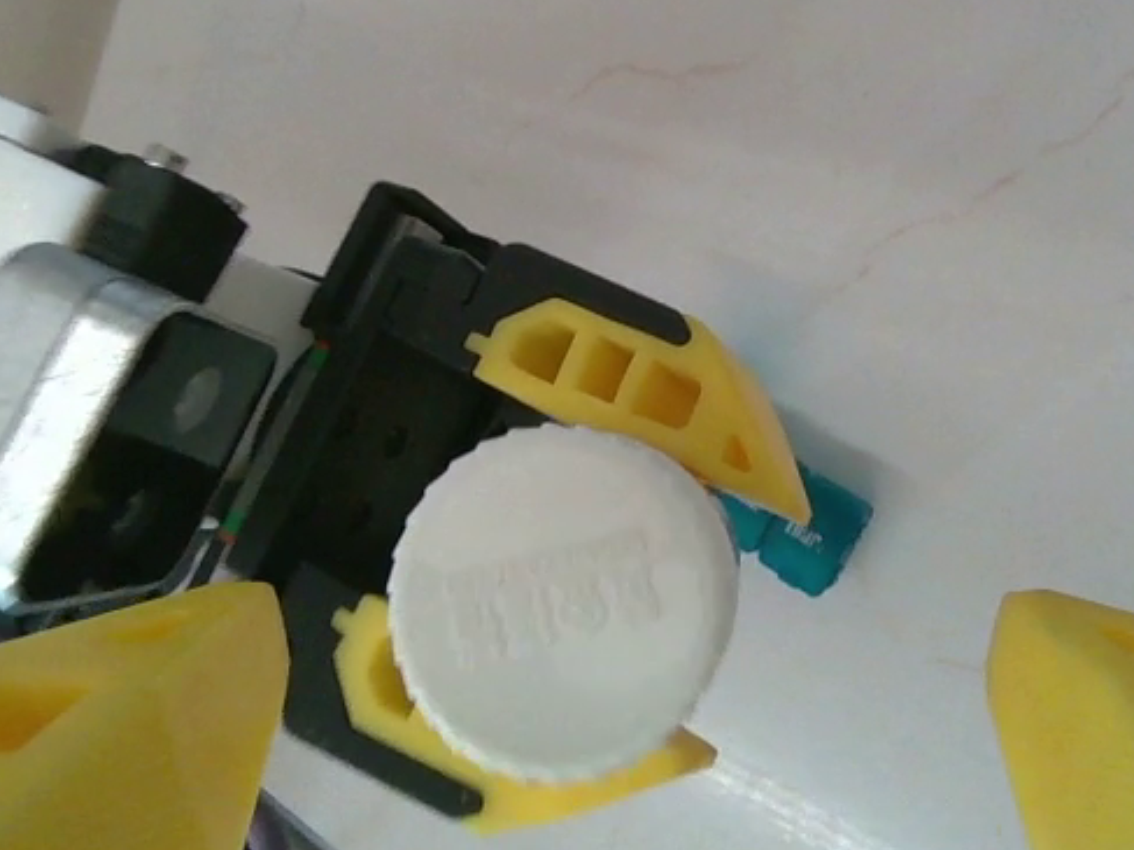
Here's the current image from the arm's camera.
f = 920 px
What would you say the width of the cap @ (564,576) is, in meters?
To grasp the cap @ (564,576), the gripper must open about 0.041 meters.
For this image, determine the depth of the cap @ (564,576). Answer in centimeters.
Relative to the camera, the cap @ (564,576) sits at a depth of 10.8 centimeters.
